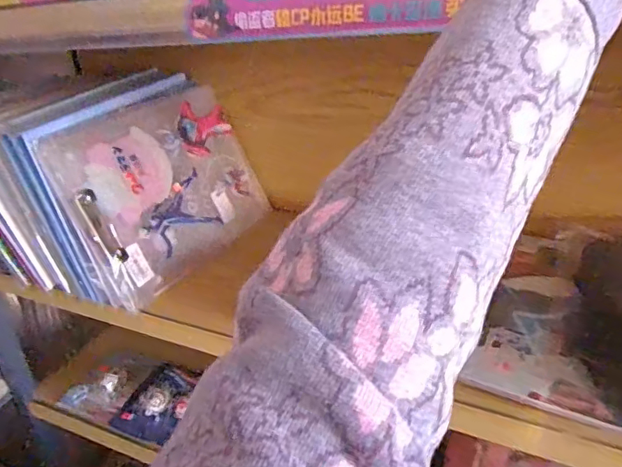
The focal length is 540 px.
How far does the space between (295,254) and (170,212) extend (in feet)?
1.73

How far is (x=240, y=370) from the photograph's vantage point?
0.19 m

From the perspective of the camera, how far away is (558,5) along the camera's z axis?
228mm

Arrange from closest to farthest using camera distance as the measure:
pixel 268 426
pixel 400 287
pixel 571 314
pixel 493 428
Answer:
pixel 268 426 < pixel 400 287 < pixel 493 428 < pixel 571 314

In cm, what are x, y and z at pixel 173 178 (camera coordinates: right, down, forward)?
(-18.5, -7.4, 71.6)

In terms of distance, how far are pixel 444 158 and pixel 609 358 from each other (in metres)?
0.38

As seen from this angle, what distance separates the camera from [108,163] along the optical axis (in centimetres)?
64.8

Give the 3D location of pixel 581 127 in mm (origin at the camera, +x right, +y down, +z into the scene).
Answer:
(318, -125, 663)

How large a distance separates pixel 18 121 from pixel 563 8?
0.59m

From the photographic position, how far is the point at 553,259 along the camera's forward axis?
25.05 inches

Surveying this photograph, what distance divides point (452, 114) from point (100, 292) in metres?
0.55

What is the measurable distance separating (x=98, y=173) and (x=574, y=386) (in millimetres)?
544

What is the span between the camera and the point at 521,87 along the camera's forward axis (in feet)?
0.70

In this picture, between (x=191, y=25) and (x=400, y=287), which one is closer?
(x=400, y=287)

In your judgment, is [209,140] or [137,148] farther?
[209,140]

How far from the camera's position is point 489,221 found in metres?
0.21

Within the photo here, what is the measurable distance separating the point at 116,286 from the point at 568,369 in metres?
0.47

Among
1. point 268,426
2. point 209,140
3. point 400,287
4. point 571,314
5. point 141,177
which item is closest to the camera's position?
point 268,426

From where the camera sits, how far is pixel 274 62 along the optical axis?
2.681 feet

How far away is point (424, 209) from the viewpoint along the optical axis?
0.20m

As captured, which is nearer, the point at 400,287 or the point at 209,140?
the point at 400,287

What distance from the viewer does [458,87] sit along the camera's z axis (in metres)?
0.21

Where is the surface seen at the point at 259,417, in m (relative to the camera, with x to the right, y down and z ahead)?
(-0.017, 0.060, 0.175)
